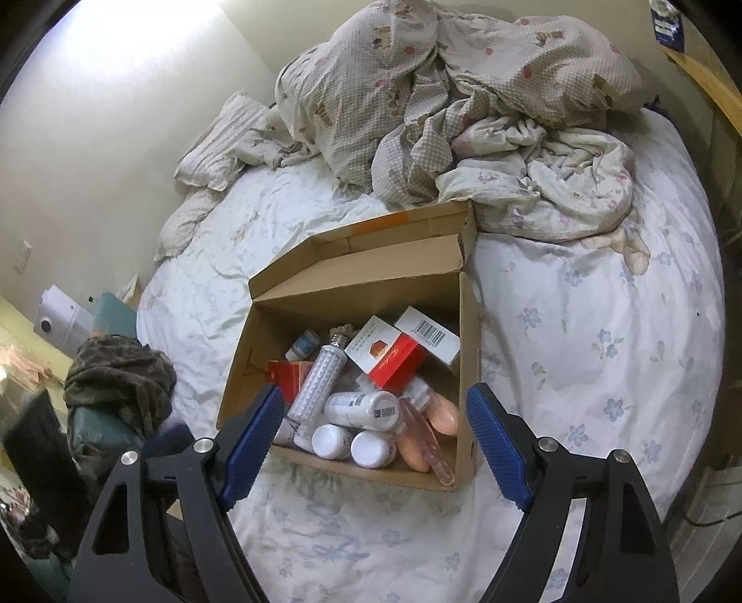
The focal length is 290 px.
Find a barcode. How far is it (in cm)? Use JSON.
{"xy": [431, 333], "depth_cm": 27.9}
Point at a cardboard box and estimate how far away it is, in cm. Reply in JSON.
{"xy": [338, 291], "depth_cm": 30.9}
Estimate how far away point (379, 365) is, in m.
0.29
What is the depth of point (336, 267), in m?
0.40
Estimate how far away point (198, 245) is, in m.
1.02
